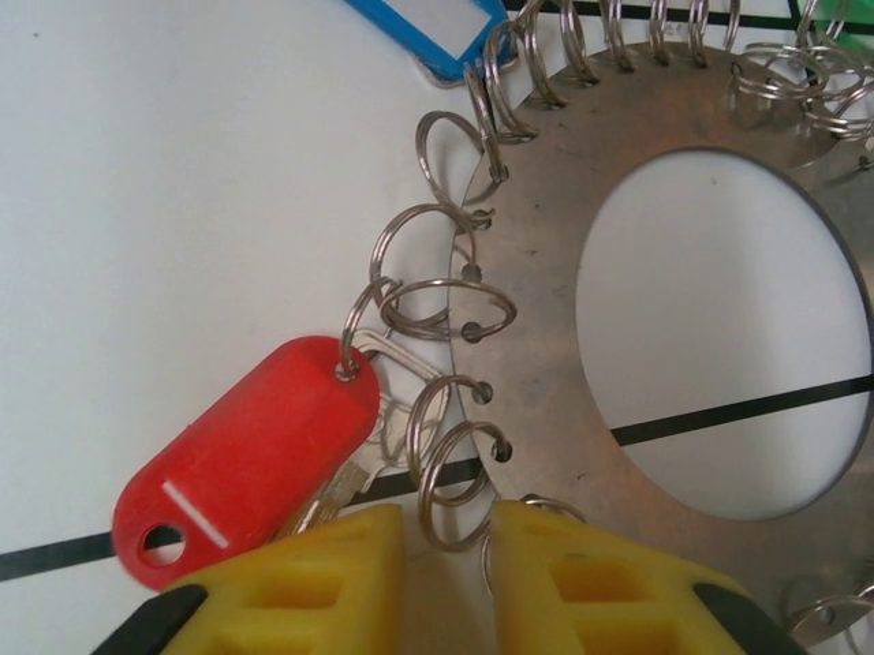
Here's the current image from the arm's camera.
Give me the side offset to the red key at (228, 481), measured from the fingertips. I need it in centimeters.
Answer: left by 3.5
I need the offset from my fingertips to the blue key at (444, 33) along my own left/right, up/down and forward/back axes. I need it in centimeters.
Answer: left by 0.1, up by 7.8 and forward by 6.1
